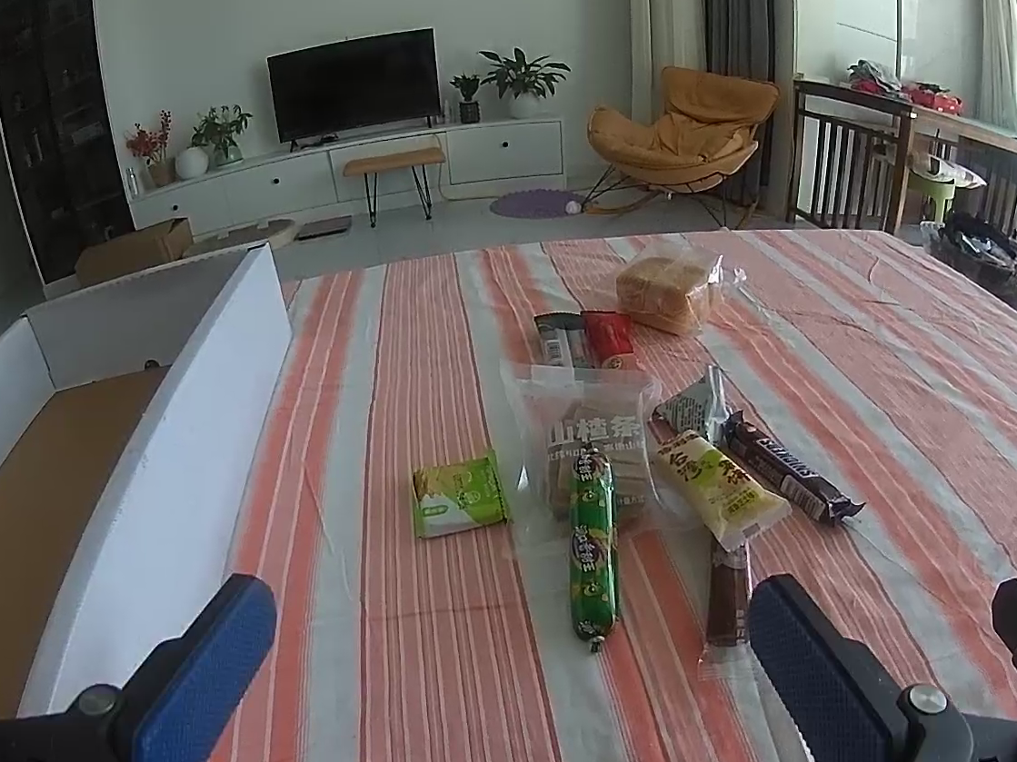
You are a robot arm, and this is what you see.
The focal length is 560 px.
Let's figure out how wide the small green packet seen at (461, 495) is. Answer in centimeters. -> 5.2
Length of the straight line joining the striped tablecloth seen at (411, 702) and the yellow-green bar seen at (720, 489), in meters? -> 0.184
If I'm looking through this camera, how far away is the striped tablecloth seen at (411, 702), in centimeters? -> 22.4
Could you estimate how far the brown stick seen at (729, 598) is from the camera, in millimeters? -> 241
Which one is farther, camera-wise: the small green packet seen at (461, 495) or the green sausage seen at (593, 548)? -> small green packet
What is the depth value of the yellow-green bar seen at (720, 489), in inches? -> 10.8
